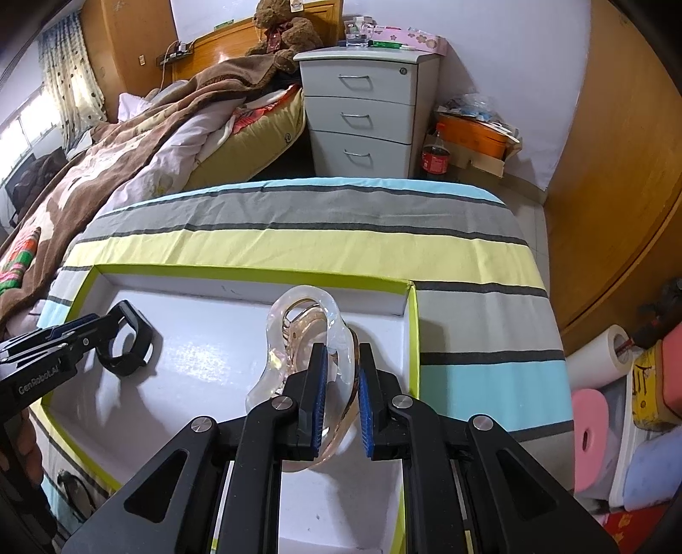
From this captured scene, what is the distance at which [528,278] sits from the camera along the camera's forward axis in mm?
167

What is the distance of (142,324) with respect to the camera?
5.65 inches

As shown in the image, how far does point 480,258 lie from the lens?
0.593ft

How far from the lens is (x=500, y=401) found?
0.401 ft

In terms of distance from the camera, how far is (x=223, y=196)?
0.800 feet

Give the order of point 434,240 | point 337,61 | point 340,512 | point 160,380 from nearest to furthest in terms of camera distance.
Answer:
point 340,512, point 160,380, point 434,240, point 337,61

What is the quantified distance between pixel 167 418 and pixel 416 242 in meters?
0.21

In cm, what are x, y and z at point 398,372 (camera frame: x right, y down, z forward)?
(3.3, 4.8, 13.9)

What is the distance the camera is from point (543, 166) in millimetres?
843

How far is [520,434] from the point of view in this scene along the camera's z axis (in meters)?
0.11

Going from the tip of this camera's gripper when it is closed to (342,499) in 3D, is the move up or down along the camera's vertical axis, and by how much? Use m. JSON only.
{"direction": "down", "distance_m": 0.072}

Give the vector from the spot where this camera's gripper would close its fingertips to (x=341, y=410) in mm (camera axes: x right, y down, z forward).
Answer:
(0, 14, -30)

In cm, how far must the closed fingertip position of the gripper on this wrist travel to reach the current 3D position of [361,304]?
3.7

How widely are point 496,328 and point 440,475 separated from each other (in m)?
0.13

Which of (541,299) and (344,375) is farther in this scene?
(541,299)

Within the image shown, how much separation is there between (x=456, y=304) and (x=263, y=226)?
163 millimetres

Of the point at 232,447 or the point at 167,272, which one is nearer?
the point at 232,447

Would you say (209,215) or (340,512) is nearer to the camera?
(340,512)

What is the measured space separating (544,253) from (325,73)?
40.27 inches

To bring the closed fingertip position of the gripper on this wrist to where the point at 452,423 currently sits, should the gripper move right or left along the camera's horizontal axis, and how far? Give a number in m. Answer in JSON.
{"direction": "right", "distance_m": 0.035}

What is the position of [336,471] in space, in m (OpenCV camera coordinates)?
(-0.001, 0.095, 0.110)

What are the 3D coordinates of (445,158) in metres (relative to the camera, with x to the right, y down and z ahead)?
(0.378, -0.454, 0.800)

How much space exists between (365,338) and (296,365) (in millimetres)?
51

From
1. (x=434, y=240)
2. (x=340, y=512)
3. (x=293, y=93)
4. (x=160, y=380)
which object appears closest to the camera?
(x=340, y=512)

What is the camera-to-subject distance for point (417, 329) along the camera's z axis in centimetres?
11.9

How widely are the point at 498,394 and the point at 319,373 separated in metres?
0.11

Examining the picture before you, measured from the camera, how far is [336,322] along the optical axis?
121 mm
